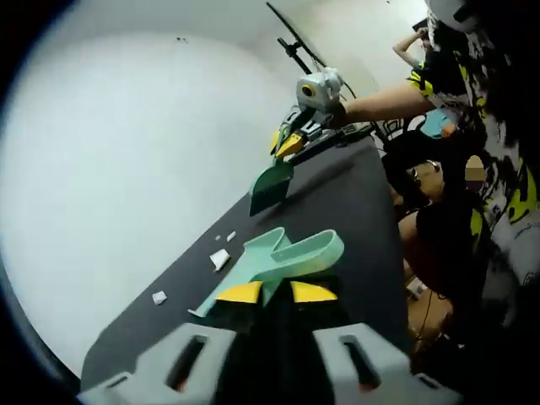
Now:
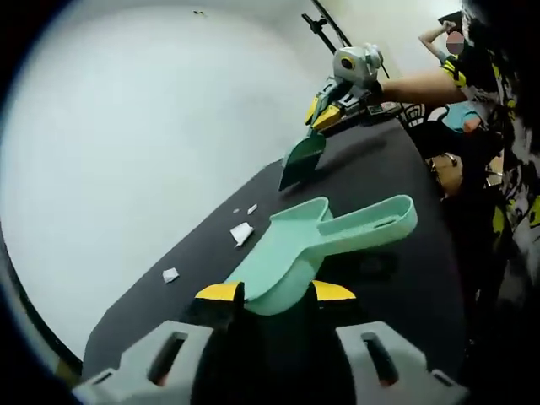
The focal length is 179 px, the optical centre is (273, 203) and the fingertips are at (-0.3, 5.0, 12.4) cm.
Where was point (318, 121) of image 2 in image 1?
[281, 150]
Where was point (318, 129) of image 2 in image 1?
[283, 157]
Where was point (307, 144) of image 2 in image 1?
[273, 173]
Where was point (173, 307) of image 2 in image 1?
[162, 325]
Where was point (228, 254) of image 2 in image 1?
[207, 278]
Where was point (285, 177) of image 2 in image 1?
[254, 205]
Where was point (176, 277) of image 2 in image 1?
[165, 299]
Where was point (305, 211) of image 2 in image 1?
[268, 239]
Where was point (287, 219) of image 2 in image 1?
[256, 246]
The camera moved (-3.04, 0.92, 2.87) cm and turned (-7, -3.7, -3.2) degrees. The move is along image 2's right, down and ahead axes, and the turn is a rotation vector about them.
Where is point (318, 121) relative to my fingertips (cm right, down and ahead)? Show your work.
In image 1: (281, 150)
Lens distortion: too large to triangulate
Depth by eye ≈ 26.9 cm
Right of the camera ≈ 7.4 cm
Down from the camera ≈ -13.7 cm
Offset = (right, down, depth) − fingertips = (7.4, -13.7, 26.9) − (-0.3, 5.0, 12.4) = (7.7, -18.7, 14.5) cm
Would closing now pinch that exact spot? no
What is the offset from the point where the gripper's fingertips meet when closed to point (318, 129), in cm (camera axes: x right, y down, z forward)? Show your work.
In image 1: (283, 157)
Lens distortion: too large to triangulate
Depth by eye ≈ 28.5 cm
Right of the camera ≈ 7.7 cm
Down from the camera ≈ -12.8 cm
Offset = (right, down, depth) − fingertips = (7.7, -12.8, 28.5) − (-0.3, 5.0, 12.4) = (8.0, -17.8, 16.1) cm
Would closing now pinch that exact spot? no
